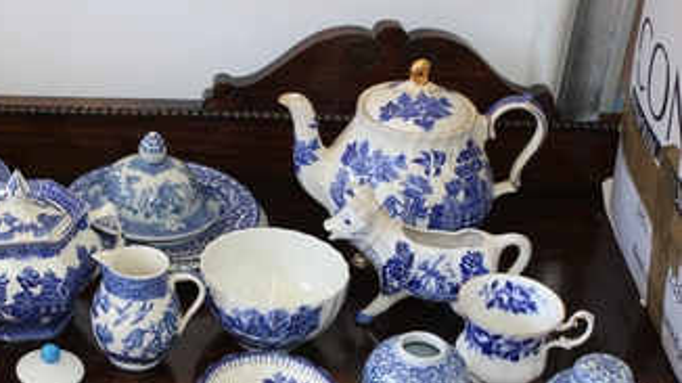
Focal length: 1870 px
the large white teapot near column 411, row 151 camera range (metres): 1.58
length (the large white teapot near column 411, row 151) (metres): 0.20
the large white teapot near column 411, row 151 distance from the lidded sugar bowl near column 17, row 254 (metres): 0.35
